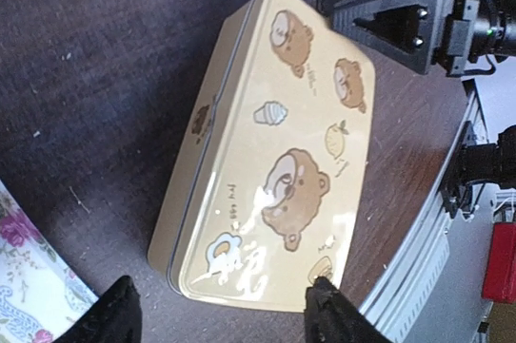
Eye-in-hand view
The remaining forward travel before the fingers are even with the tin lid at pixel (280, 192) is 7.7 cm.
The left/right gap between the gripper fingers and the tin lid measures 3.1 cm right.
